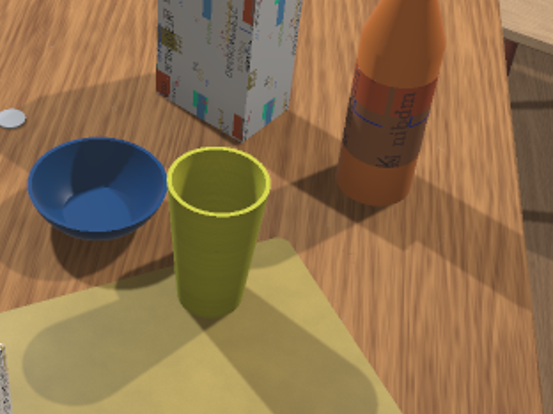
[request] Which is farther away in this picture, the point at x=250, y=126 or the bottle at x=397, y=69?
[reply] The point at x=250, y=126
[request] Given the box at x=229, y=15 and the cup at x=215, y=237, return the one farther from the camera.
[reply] The box
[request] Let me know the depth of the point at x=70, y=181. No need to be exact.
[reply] 83cm
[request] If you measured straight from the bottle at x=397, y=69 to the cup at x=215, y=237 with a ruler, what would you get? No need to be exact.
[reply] 19cm
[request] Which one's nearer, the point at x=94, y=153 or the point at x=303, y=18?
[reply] The point at x=94, y=153
